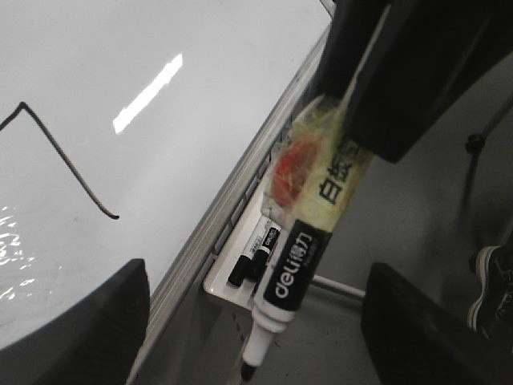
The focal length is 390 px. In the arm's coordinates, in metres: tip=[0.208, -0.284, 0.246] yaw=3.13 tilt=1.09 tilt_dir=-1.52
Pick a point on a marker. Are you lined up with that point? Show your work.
Marker: pixel (296, 265)
Where the gripper would land if lowered vertically: (261, 321)
Offset right in the image ≈ 0.013 m
Offset up in the image ≈ 0.013 m
Image right, in the arm's axes = (cos(yaw), sin(yaw)) = (cos(3.13), sin(3.13)) = (-1.000, 0.012)
Image up, in the arm's axes = (-sin(yaw), cos(yaw)) = (-0.012, -1.000)
Move = offset right · image right + offset up · image up = 0.013 · (-1.000, 0.012) + 0.013 · (-0.012, -1.000) = (-0.013, -0.013) m
Target = tip + move = (0.208, -0.284) + (-0.013, -0.013) = (0.195, -0.297) m
Length of the move = √((-0.013)² + (-0.013)²) = 0.018 m
Lined up (within 0.02 m)? 0.018 < 0.02, so yes
